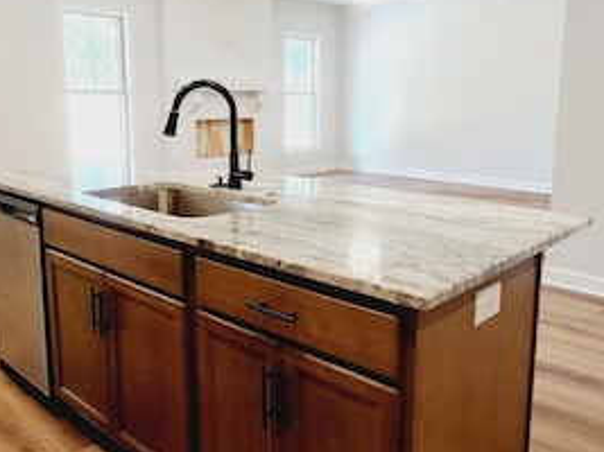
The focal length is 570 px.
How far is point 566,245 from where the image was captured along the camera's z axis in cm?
374

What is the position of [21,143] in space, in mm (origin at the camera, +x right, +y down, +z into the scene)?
(-2854, -871, 5906)

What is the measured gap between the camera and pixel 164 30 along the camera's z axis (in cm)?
672

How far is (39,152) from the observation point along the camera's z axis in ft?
19.8

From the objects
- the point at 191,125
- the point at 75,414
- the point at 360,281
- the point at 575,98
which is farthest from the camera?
the point at 191,125

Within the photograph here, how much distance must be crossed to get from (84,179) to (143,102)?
4674mm

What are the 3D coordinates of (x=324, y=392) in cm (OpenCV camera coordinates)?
(5, 36, 129)

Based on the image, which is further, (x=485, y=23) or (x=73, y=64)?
(x=485, y=23)

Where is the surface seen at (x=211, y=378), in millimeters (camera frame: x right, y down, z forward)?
(-236, 399, 1569)

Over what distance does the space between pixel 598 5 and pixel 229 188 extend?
262 centimetres

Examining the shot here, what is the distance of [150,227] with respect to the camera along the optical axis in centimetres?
160

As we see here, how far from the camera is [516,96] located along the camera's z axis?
7.34 meters

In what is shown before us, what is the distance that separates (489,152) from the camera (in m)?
7.77

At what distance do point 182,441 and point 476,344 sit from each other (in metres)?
0.93

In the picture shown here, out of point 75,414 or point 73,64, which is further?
point 73,64

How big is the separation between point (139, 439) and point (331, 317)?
3.39 ft

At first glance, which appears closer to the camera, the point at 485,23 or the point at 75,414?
the point at 75,414

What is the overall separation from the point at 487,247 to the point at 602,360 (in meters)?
1.85

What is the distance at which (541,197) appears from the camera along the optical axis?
6.94 metres

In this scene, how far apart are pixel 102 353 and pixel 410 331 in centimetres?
127

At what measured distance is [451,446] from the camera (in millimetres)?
1284

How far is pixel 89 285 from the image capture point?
6.46 feet

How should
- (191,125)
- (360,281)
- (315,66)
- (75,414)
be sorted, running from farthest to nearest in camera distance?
(315,66), (191,125), (75,414), (360,281)
